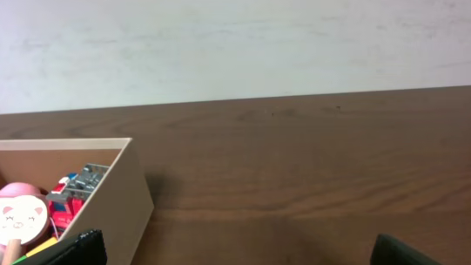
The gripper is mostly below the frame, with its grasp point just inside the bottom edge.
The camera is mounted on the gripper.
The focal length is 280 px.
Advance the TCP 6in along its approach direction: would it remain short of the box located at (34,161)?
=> yes
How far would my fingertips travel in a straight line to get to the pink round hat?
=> about 12.1in
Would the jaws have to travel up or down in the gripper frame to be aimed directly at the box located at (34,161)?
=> down
